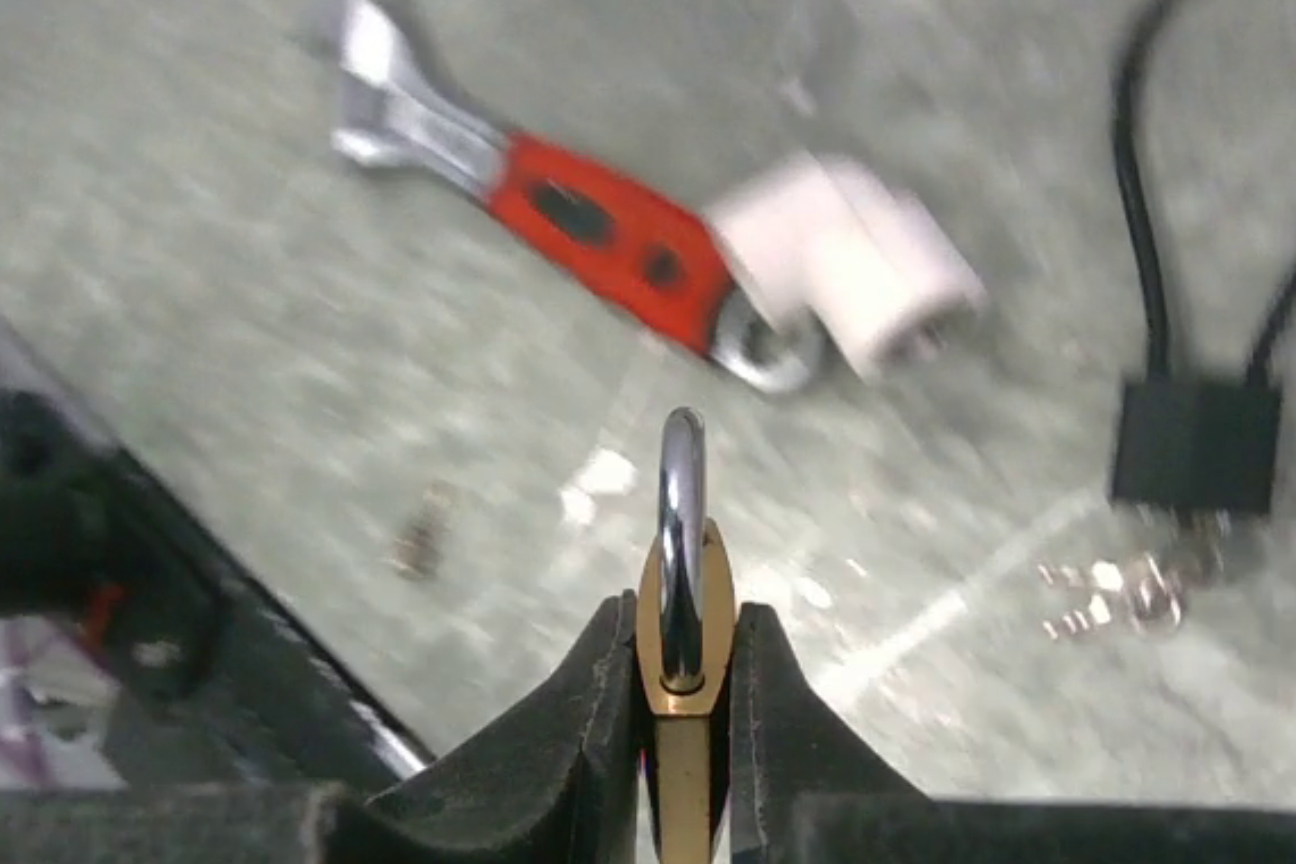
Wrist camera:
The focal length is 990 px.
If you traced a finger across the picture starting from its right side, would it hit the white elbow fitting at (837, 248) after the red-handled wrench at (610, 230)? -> no
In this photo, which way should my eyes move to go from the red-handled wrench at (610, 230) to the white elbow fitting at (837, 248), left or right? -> right
